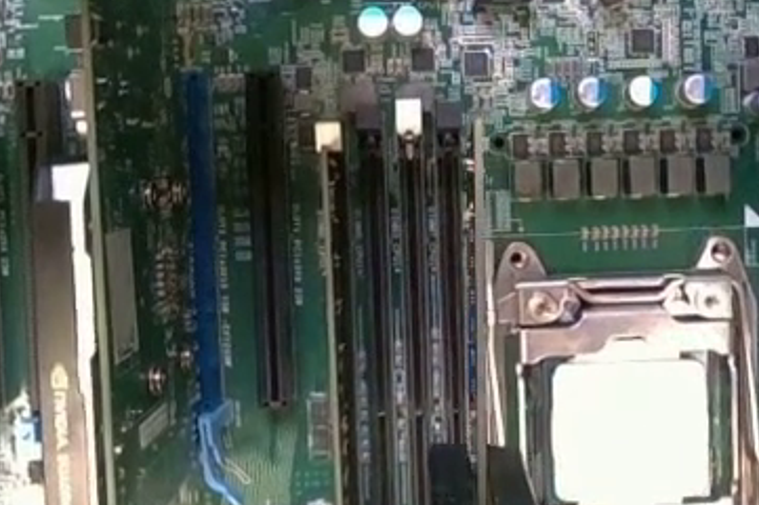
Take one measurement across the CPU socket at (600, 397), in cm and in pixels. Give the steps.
True size ≈ 7.4 cm
Endpoints: (492, 400), (757, 394)
Size in the image = sqrt((757 - 492)^2 + (400 - 394)^2) = 265 px
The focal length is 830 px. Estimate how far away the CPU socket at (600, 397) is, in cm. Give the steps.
Distance = focal length * true size / size in the image = 830 * 7.4 / 265 = 23.2 cm
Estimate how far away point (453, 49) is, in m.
0.227
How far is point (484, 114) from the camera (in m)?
0.228
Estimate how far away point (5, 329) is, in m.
0.228
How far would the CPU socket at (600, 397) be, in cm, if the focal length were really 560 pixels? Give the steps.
Distance = focal length * true size / size in the image = 560 * 7.4 / 265 = 15.6 cm
